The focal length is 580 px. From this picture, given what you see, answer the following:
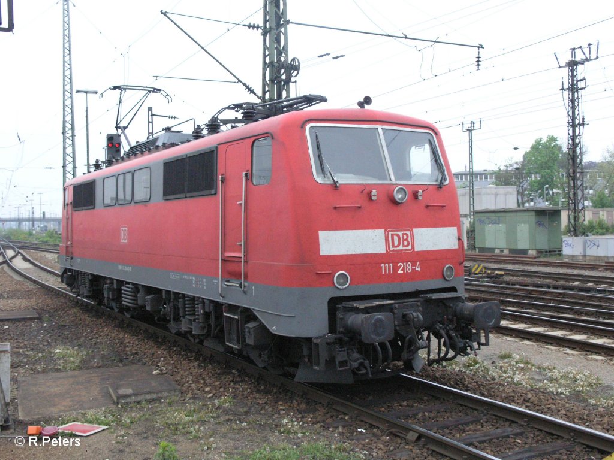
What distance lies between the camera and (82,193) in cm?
1415

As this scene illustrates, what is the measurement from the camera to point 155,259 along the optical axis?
9.73m

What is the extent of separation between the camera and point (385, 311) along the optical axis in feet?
21.1

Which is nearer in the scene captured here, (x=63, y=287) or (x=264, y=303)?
(x=264, y=303)

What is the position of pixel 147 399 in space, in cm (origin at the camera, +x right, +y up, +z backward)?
(-197, -209, -714)

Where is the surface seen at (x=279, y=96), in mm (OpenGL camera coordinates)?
(-742, 3566, -15398)

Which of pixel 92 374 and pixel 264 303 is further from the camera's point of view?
pixel 92 374

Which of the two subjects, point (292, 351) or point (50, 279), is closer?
point (292, 351)

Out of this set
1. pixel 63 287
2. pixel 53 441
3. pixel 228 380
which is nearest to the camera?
pixel 53 441

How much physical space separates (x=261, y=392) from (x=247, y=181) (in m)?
2.71

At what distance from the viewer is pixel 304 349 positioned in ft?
21.3

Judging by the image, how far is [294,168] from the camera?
6.38 meters

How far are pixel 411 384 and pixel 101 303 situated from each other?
10127mm

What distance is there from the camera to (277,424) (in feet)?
20.5

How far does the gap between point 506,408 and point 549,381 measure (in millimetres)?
1858

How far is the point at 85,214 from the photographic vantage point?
1388 centimetres

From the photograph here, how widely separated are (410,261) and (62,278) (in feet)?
43.0

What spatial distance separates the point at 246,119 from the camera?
318 inches

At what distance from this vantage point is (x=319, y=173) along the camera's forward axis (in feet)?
21.3

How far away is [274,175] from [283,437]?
282cm

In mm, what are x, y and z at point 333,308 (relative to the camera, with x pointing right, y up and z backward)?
(302, -894, -6559)

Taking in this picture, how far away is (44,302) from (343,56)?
11.0m

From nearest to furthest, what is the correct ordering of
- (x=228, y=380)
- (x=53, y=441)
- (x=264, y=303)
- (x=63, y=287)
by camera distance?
1. (x=53, y=441)
2. (x=264, y=303)
3. (x=228, y=380)
4. (x=63, y=287)
